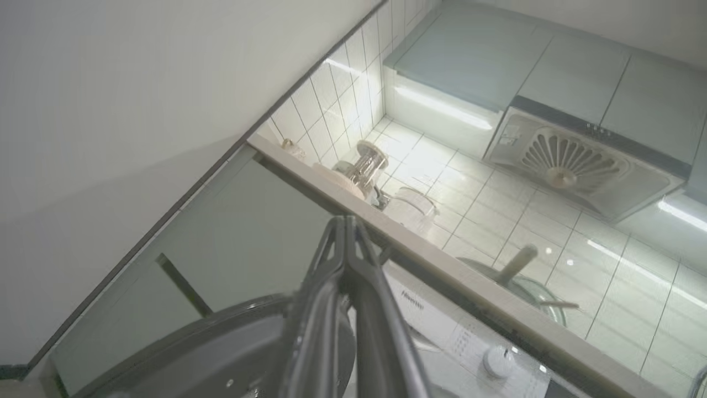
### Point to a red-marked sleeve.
not in the image

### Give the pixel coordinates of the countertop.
(x=441, y=265)

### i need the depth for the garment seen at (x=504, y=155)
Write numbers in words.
garment not found

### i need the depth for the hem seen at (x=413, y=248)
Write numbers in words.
not in view

